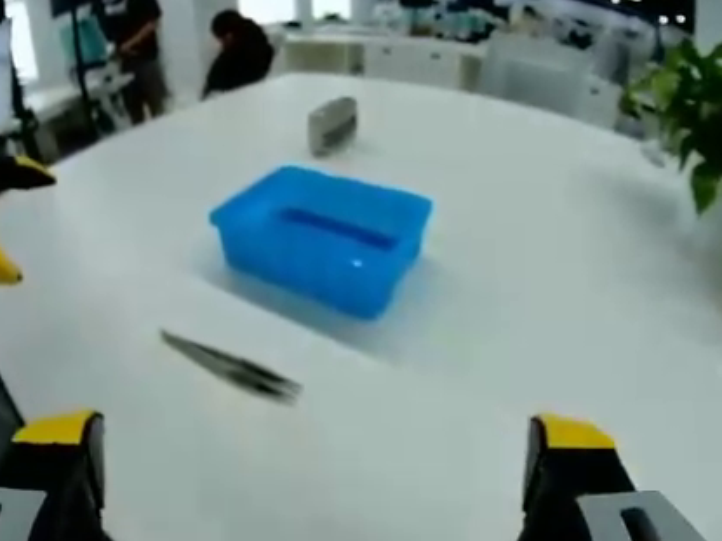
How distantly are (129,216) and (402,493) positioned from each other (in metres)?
0.437

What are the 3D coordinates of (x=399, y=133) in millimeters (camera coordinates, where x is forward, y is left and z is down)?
(639, -75, -249)

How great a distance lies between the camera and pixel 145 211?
16.25 inches

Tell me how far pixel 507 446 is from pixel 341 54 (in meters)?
3.442

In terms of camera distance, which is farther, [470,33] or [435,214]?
[470,33]

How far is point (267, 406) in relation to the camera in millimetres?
227

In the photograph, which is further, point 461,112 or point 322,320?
point 461,112

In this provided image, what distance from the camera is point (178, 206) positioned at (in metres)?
0.424

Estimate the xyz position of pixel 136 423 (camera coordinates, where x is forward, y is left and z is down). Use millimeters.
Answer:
(201, 147, 109)

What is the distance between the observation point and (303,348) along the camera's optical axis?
268 millimetres

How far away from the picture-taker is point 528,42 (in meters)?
1.258

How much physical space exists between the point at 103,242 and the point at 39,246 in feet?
0.378

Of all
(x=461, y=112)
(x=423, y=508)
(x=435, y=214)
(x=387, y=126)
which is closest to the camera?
(x=423, y=508)

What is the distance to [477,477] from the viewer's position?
0.630ft

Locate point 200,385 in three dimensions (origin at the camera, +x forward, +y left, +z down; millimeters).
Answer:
(234, 110, 84)

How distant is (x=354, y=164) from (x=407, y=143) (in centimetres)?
13.1

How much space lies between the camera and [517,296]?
1.043 feet

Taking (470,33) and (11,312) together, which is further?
(470,33)

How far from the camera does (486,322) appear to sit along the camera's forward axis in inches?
11.53

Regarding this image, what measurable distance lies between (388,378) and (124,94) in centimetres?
240.8

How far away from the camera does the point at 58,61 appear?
2.185 metres

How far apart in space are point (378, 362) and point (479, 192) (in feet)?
1.009

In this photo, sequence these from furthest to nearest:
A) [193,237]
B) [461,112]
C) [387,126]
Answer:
1. [461,112]
2. [387,126]
3. [193,237]
